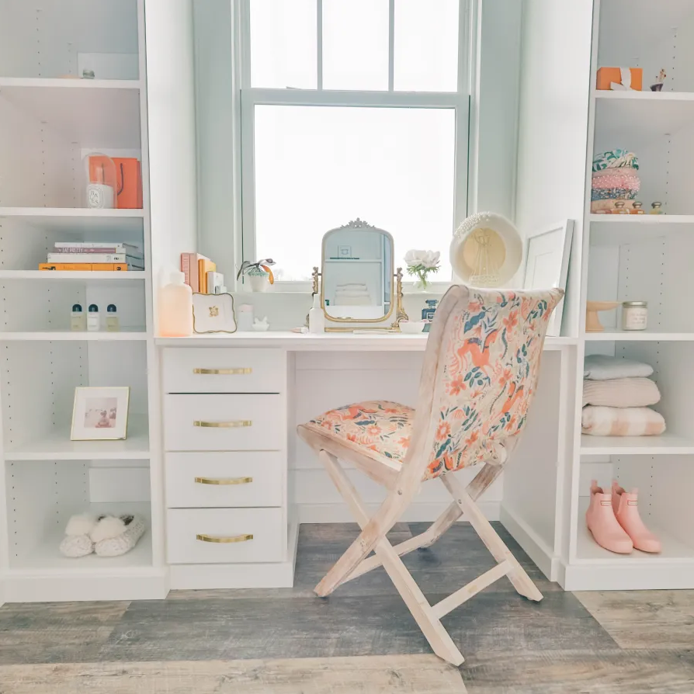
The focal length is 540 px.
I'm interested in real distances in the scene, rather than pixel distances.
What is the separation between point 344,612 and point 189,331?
3.44ft

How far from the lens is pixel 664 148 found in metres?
2.05

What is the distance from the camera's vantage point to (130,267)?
6.26 ft

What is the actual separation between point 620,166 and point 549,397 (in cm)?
84

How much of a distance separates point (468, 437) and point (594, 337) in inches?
26.5

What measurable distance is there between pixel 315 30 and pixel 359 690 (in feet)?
8.54

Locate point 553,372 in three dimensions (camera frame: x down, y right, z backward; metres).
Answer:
(0.09, 0.75, -1.95)

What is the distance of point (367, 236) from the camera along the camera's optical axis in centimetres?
236

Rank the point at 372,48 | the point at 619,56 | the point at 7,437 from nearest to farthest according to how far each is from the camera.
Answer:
the point at 7,437, the point at 619,56, the point at 372,48

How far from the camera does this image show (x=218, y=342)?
1.76m

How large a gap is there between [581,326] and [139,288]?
68.2 inches

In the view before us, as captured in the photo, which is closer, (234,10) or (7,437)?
(7,437)

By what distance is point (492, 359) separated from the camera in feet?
4.67

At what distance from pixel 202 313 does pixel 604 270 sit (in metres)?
1.71

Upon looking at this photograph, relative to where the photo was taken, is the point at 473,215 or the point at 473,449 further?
the point at 473,215

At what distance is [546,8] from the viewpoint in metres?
2.16

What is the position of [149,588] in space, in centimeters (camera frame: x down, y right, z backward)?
(80, -66, -180)

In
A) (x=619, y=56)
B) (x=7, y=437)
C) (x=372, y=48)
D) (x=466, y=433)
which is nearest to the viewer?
(x=466, y=433)

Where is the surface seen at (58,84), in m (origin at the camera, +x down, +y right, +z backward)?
(-0.80, -0.88, -1.66)

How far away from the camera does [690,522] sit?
1986mm

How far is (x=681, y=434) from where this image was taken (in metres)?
2.01

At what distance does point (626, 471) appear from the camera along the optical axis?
2378 mm

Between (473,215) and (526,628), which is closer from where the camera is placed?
(526,628)
